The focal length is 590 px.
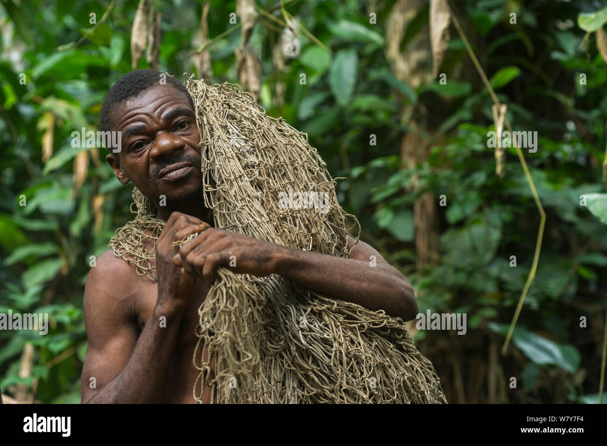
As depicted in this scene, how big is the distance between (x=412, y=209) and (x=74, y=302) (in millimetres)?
2880

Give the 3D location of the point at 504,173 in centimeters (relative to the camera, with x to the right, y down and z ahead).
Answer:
(127, -31, 371)

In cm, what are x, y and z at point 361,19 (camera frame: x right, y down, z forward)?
(43, -151, 436)

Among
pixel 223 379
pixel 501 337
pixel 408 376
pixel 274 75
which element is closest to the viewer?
pixel 223 379

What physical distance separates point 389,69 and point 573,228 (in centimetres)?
184

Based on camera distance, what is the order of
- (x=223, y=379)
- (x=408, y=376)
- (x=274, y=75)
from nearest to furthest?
(x=223, y=379)
(x=408, y=376)
(x=274, y=75)

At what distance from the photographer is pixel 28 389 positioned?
3861 mm

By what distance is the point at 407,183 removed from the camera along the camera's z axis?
12.2 feet

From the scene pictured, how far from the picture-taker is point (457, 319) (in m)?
3.98

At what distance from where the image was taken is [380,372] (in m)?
1.60

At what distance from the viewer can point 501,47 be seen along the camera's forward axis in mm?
4715

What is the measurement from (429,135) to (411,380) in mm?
2958

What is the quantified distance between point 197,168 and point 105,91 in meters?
3.11

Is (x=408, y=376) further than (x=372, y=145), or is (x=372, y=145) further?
(x=372, y=145)

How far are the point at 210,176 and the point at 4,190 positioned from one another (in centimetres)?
414

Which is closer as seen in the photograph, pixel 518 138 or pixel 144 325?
pixel 144 325

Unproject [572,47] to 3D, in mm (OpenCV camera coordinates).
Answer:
(1887, -1230, 4129)

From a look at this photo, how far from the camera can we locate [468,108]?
405 cm

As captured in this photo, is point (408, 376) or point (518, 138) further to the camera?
point (518, 138)

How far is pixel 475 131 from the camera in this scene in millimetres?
3471

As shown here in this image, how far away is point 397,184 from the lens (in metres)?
3.77

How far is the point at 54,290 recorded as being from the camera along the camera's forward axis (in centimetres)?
501

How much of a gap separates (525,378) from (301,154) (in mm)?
2759
